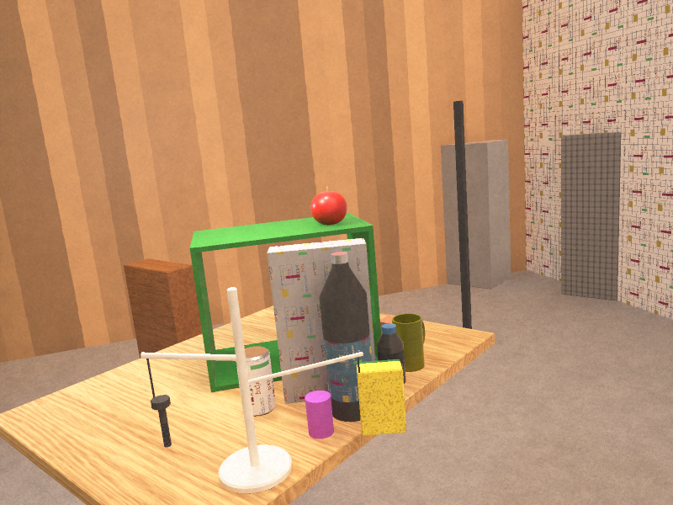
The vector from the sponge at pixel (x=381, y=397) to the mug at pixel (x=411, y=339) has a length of 338 mm.
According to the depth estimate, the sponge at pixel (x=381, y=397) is 868 mm from the camera.
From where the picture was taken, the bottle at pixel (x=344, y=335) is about 985 mm away.
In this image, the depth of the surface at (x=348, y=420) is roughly 1022 mm.
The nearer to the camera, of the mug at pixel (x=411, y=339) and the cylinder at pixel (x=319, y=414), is the cylinder.
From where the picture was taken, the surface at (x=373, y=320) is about 1257 mm away.
